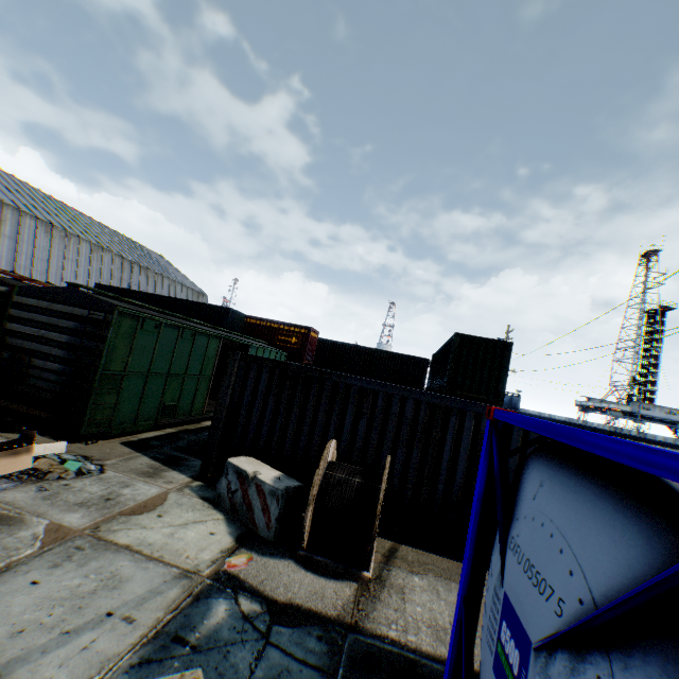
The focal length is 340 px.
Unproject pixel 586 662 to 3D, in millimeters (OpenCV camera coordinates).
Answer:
(1080, 1414, 1486)

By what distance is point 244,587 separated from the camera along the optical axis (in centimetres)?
451

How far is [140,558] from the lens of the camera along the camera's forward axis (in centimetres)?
464

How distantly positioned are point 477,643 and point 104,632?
4.37 metres

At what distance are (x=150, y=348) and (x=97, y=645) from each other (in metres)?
7.74

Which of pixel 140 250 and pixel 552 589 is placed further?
pixel 140 250

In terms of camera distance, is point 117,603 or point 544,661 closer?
point 544,661

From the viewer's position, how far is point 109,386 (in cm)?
870

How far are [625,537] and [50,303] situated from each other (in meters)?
11.6

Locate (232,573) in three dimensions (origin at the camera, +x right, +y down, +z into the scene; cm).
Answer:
(-149, 326, 473)

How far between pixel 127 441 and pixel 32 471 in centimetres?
280

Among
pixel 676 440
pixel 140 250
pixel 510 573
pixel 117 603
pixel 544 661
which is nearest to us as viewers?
pixel 544 661

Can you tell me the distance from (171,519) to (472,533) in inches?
196

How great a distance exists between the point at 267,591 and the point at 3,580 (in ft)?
9.72

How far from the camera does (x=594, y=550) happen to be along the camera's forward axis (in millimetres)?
1668

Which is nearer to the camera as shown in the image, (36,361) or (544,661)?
(544,661)

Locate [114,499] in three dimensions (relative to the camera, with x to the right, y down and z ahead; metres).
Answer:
(-4.03, 2.85, 6.06)

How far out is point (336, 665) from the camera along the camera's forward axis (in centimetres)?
361

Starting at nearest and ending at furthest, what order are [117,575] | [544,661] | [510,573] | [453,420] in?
[544,661] < [510,573] < [117,575] < [453,420]

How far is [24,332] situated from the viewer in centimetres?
892

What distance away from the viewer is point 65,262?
113ft

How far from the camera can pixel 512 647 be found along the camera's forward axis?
80.1 inches

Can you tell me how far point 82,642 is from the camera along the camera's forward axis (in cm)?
327
